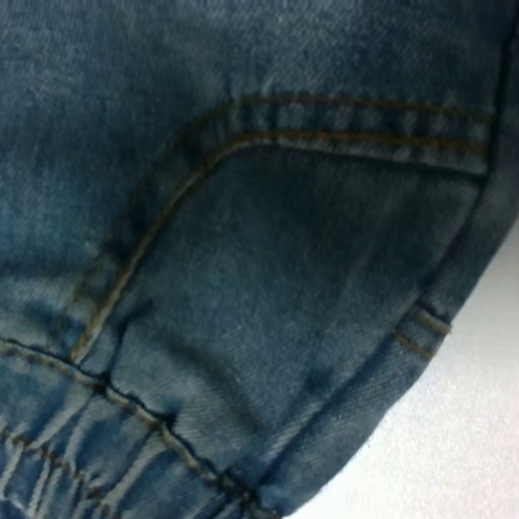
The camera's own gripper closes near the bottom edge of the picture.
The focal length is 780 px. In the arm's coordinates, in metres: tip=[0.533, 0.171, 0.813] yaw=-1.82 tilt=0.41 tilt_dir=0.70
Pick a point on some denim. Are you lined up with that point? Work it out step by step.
Denim: at (116, 263)
Where the gripper would land: (287, 398)
Error right in the picture ≈ -0.042 m
Error up in the picture ≈ 0.030 m
Picture right, in the arm's axes = (cos(yaw), sin(yaw)) = (cos(-1.82), sin(-1.82)) = (-0.247, -0.969)
Picture up, in the arm's axes = (-sin(yaw), cos(yaw)) = (0.969, -0.247)
Move = error right * picture right + error up * picture up = -0.042 * (-0.247, -0.969) + 0.030 * (0.969, -0.247) = (0.039, 0.033) m
Goal = tip + move = (0.533, 0.171) + (0.039, 0.033) = (0.572, 0.204) m
Distance to move = sqrt(0.039^2 + 0.033^2) = 0.051 m
Lined up (within 0.02 m)? 0.051 >= 0.02, so no
